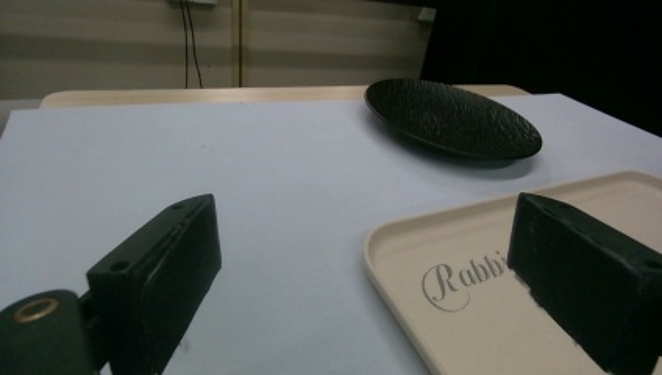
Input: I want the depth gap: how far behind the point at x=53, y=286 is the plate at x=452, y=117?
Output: about 25.5 centimeters
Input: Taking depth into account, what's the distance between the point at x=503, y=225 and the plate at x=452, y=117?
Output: about 19.8 centimeters
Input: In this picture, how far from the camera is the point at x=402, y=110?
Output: about 41.4 centimeters
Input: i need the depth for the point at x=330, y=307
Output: about 18.4 centimeters
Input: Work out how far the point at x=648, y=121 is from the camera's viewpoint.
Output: about 113.9 centimeters
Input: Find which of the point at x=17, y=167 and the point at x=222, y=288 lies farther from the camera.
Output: the point at x=17, y=167
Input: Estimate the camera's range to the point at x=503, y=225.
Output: about 26.4 centimeters
